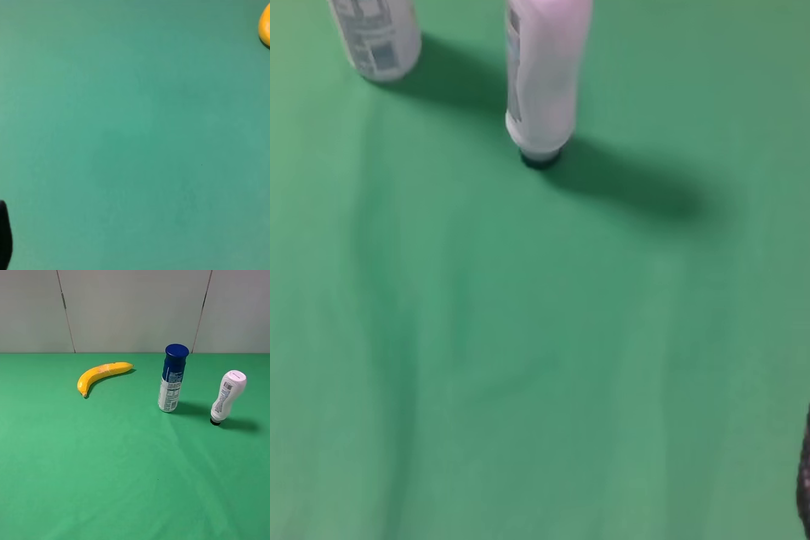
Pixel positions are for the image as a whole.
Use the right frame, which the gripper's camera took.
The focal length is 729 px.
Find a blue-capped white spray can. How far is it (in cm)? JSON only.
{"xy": [368, 15], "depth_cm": 40.6}
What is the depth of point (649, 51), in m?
0.47
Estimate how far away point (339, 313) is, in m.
0.41
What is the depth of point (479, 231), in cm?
42.2
